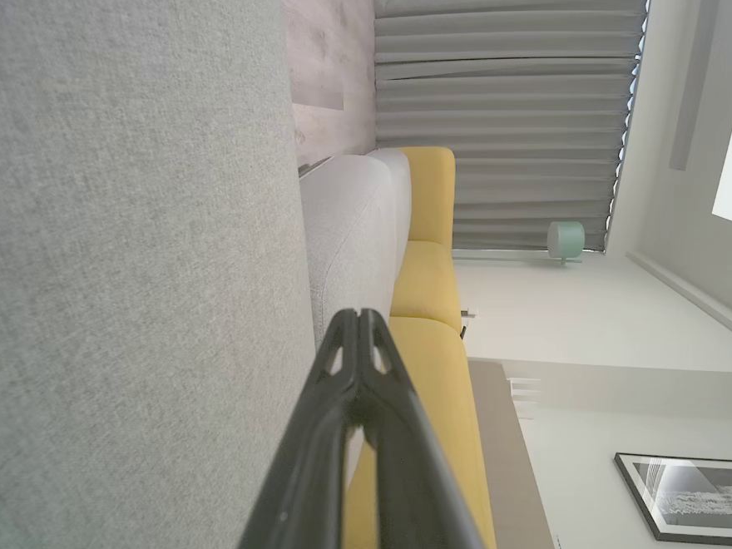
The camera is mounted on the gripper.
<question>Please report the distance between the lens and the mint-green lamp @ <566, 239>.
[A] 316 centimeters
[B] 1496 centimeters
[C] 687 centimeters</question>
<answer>A</answer>
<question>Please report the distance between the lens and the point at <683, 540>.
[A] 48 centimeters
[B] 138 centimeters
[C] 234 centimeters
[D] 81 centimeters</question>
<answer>B</answer>
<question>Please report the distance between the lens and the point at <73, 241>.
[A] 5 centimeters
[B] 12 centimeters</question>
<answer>B</answer>
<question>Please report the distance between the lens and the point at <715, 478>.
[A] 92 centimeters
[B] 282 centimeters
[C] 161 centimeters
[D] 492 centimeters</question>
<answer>C</answer>
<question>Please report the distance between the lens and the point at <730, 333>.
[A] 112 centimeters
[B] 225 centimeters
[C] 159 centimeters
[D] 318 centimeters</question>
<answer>B</answer>
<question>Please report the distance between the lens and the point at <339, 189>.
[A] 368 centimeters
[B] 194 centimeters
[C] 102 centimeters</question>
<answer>C</answer>
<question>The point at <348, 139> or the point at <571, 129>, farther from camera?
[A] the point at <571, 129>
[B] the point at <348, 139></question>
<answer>A</answer>
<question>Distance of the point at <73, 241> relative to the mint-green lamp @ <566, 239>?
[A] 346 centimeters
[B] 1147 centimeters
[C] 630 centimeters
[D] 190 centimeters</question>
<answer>A</answer>
